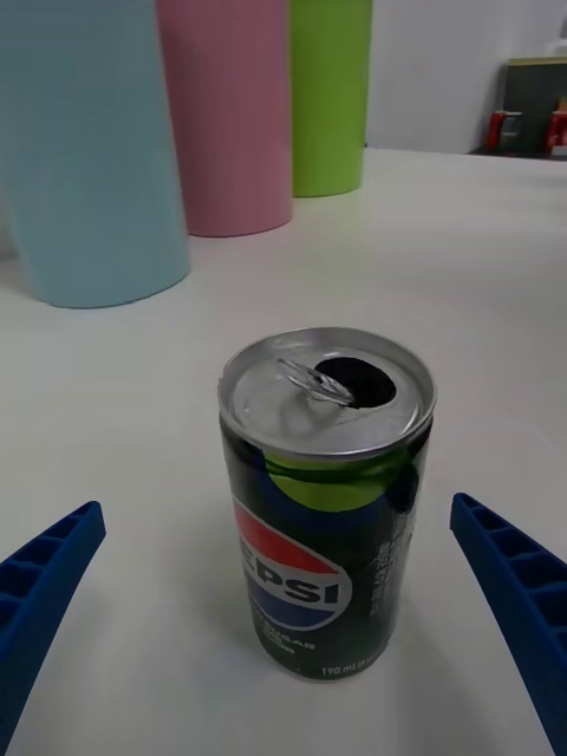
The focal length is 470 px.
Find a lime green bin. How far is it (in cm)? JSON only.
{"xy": [330, 51], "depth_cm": 54.5}
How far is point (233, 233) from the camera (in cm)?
52.5
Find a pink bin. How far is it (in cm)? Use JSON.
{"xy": [227, 79], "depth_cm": 43.9}
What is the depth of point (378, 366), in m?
0.121
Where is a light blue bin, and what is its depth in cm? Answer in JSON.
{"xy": [89, 177], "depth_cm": 33.9}
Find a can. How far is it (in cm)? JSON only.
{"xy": [325, 461], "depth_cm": 9.6}
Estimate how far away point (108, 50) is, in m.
0.306
